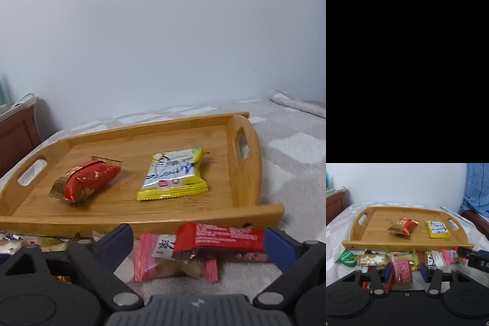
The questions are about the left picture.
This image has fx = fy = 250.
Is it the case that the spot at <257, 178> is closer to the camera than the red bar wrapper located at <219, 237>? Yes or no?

no

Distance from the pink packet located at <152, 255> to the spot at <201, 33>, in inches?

~23.8 inches

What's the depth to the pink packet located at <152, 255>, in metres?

~0.191 metres

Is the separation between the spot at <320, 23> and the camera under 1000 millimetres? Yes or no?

yes

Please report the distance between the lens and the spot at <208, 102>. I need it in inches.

~27.4 inches

